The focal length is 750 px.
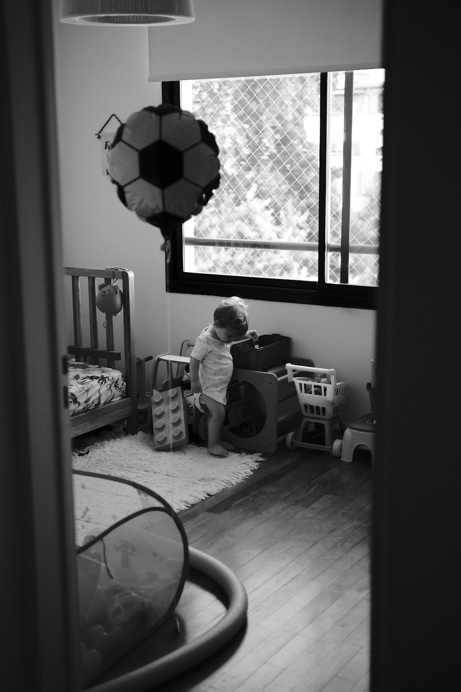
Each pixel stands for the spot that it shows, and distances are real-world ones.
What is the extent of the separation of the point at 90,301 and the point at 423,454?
125 inches

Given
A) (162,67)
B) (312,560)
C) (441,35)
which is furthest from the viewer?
(162,67)

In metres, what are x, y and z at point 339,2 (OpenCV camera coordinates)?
(0.49, -1.55, 3.40)

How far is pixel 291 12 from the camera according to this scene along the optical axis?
3.54 metres

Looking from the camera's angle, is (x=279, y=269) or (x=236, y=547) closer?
(x=236, y=547)

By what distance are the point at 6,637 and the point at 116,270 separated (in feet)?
8.87

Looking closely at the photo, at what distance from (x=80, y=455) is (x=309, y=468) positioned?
1.08 meters

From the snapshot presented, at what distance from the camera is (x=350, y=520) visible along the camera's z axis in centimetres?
286

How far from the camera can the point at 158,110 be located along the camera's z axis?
1442 mm

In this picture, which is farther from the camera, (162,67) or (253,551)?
(162,67)

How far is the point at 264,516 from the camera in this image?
2.90m

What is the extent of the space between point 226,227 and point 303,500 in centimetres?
171

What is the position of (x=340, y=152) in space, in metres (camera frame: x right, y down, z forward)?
(0.54, -0.95, 3.70)

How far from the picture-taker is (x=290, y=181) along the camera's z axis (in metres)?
3.88

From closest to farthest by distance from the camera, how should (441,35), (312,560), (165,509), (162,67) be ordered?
(441,35), (165,509), (312,560), (162,67)

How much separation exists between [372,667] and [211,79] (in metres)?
3.52

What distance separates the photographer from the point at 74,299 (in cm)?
404

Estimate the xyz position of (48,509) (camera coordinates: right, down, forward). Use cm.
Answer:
(-30, 27, 123)

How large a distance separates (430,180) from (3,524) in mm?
843

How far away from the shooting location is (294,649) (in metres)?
2.01

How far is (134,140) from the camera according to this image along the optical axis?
56.6 inches

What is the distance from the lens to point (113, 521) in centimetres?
202

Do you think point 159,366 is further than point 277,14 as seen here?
Yes
